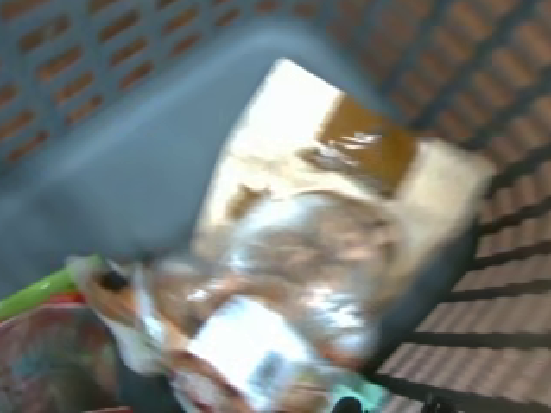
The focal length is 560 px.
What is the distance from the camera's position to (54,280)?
1.126ft

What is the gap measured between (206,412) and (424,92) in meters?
0.236

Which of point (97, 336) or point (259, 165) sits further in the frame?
point (259, 165)

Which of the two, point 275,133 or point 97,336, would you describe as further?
point 275,133

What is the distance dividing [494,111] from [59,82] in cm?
23.9

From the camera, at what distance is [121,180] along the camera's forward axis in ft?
1.210

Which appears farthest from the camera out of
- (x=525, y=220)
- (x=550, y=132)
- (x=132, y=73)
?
(x=132, y=73)

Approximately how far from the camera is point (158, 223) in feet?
1.191

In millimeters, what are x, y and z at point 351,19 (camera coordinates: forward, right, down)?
(372, 51, -123)

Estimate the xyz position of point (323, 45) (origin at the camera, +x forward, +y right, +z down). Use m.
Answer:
(0.403, 0.035, -0.114)

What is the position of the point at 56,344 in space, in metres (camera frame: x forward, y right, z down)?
(0.316, -0.112, 0.073)

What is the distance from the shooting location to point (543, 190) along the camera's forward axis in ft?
0.989

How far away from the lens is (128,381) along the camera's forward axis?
0.330 meters

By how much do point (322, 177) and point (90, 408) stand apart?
0.595 feet

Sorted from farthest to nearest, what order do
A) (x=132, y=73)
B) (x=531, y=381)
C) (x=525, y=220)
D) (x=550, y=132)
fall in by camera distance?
(x=132, y=73) → (x=525, y=220) → (x=550, y=132) → (x=531, y=381)

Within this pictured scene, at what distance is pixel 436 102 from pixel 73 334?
25.4cm

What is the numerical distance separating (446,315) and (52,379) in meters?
0.212

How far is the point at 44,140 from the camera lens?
13.72 inches

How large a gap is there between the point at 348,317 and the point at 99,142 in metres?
0.186

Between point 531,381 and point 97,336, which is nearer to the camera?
point 531,381

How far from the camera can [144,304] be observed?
12.78 inches

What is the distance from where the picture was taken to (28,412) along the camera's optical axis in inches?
11.48

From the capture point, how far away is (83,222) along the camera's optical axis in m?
0.361
